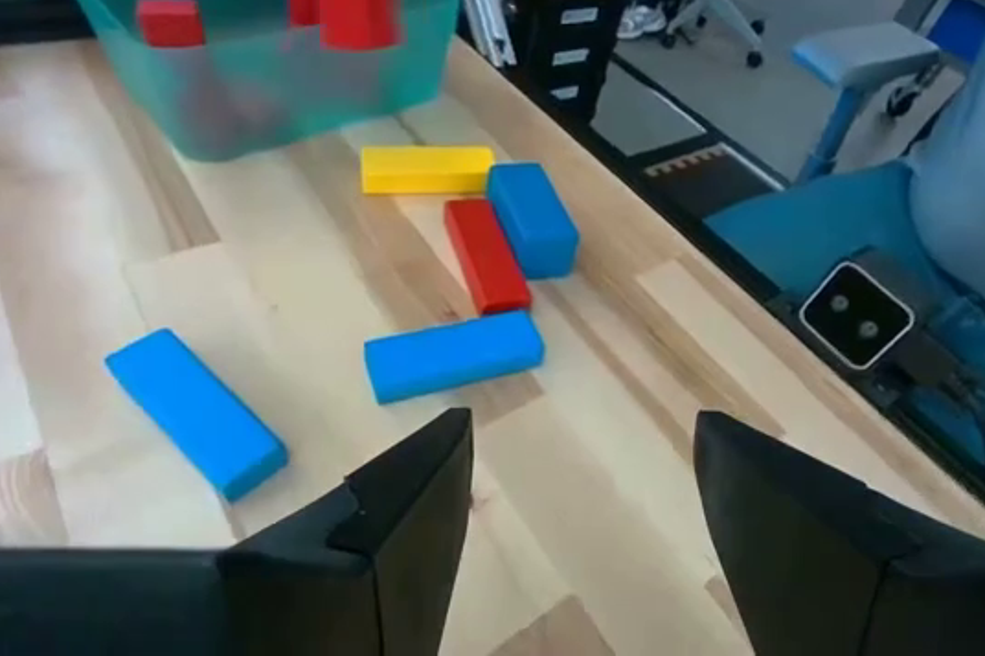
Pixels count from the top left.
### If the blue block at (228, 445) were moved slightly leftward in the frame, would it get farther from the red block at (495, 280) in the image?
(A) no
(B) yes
B

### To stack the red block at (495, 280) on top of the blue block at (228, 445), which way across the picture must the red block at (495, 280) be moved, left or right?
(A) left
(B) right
A

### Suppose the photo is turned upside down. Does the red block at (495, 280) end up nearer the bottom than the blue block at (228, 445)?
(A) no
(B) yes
B

